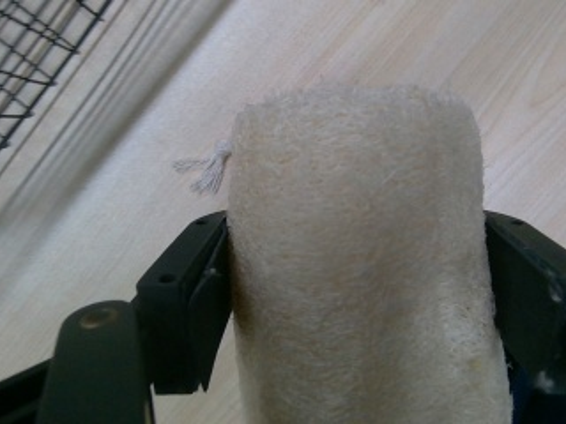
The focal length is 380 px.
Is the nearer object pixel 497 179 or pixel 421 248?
pixel 421 248

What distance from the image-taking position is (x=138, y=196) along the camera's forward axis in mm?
150

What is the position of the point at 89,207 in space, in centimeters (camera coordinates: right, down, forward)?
(-7.1, -0.2, 14.8)

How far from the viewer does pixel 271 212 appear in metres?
0.08

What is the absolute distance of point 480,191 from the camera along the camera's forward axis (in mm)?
84

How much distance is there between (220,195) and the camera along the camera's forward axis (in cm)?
15.3

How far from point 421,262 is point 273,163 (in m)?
0.04

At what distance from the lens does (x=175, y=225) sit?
153 mm

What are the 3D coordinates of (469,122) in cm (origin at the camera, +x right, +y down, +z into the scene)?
(4.2, -2.0, 8.2)

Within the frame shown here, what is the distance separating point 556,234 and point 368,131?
15.0 centimetres

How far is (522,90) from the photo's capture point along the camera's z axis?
15.7cm

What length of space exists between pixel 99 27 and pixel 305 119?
0.326ft

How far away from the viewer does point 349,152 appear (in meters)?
0.08

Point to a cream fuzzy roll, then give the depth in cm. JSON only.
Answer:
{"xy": [359, 257], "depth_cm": 7.6}

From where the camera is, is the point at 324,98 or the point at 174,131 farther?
the point at 174,131

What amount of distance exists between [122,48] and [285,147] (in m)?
0.09

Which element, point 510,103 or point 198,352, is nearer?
point 198,352

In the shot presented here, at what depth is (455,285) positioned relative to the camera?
3.09 inches
